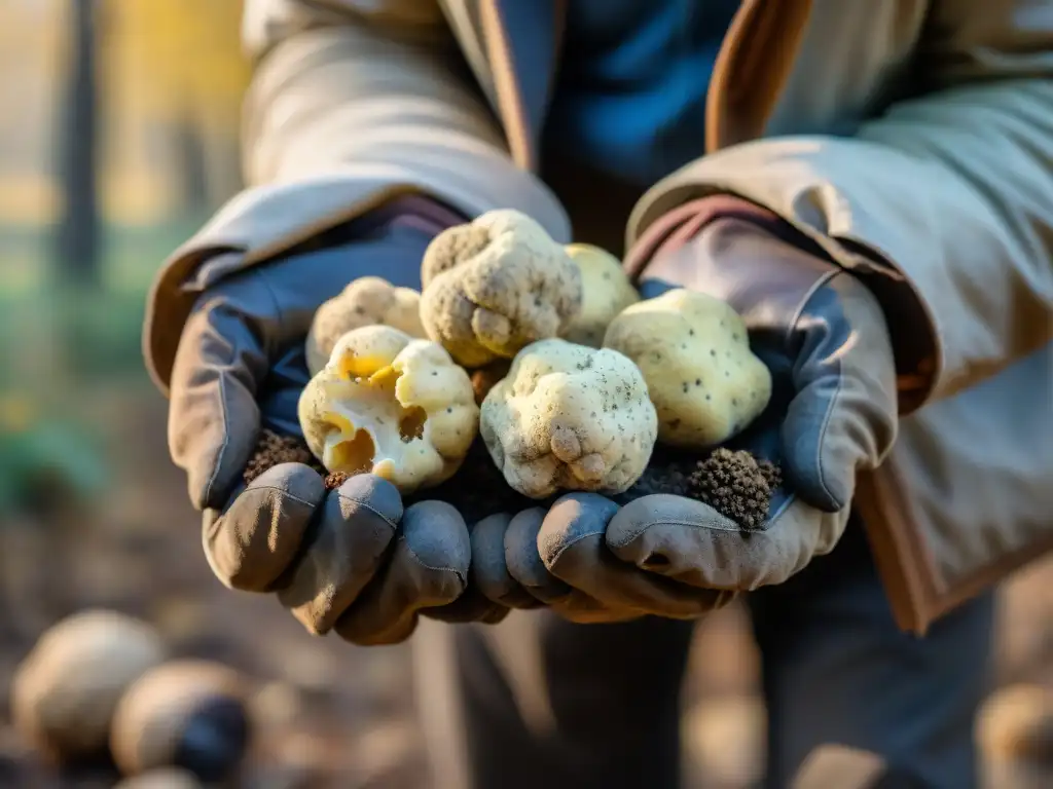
Give me the range from the camera to the white truffle at (390, 409). A rough figure will do. 0.57 meters.
Could you check which is nearer to the camera, the truffle with bumpy surface at (569, 421) or the jacket cuff at (230, 263)? The truffle with bumpy surface.
Work out how far the brown leather glove at (292, 501) is from the camera's viewpoint. A rough figure will do. 0.53 meters.
is the camera less than 1.5 meters away from the surface at (694, 239) Yes.
What depth does the camera see the surface at (983, 546) at? A rough figure will do. 0.69 meters.
I want to know how far the surface at (752, 318) is from the camera. A rough figure will do. 0.61 meters.
